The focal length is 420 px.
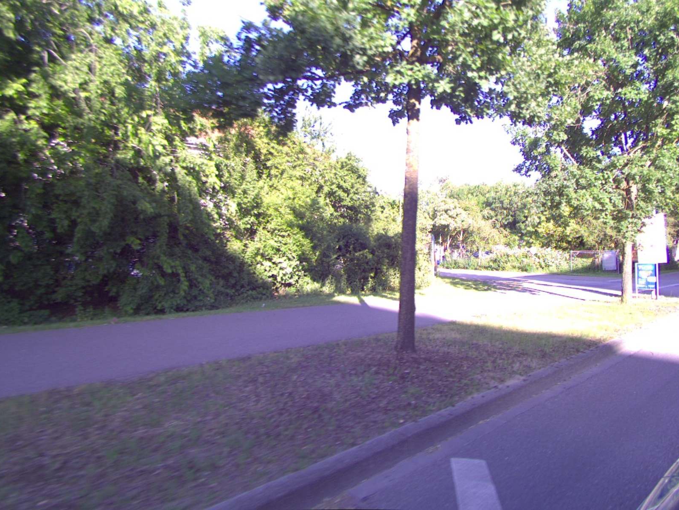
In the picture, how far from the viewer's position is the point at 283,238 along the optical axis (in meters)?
13.5

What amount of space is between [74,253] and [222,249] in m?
3.58

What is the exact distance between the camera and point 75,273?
392 inches

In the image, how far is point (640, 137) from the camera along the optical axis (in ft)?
42.0

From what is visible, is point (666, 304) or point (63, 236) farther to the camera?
point (666, 304)

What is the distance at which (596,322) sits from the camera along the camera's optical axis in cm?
818

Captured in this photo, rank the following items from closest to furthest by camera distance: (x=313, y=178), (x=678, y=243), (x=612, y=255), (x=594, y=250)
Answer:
(x=313, y=178) < (x=612, y=255) < (x=594, y=250) < (x=678, y=243)

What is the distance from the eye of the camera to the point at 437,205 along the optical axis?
137 feet

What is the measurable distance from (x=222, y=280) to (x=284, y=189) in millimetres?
4482

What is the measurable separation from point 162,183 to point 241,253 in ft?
10.5

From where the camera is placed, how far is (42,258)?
32.6 feet

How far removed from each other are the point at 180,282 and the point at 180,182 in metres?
2.35

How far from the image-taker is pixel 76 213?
9257 mm

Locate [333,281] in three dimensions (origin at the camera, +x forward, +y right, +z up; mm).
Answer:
(14562, -188, -885)

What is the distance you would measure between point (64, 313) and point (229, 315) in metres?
5.56

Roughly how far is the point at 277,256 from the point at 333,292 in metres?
2.38

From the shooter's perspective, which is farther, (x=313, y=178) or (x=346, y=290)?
(x=313, y=178)

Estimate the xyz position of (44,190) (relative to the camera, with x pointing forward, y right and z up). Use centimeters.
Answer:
(919, -630, 133)

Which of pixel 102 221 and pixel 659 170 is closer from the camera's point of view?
pixel 102 221

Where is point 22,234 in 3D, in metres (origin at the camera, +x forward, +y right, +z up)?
(9.76, -7.17, 0.45)

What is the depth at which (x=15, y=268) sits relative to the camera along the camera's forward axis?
9418mm

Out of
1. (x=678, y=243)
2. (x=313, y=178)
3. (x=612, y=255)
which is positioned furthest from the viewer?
(x=678, y=243)

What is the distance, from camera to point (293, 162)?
16777 millimetres
